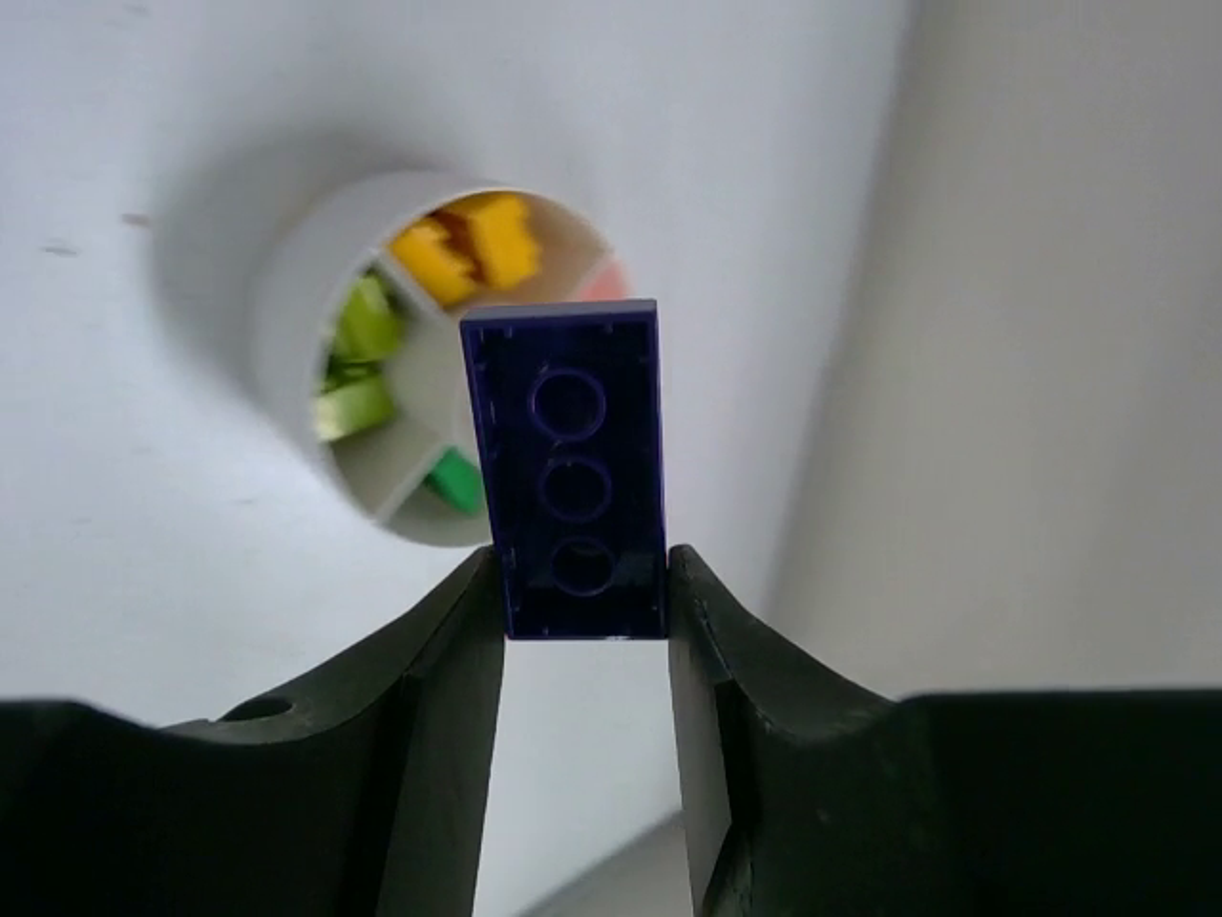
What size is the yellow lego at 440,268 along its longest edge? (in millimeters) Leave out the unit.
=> 34
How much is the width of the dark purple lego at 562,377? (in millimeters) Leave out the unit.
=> 30
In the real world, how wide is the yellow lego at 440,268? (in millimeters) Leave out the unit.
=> 19
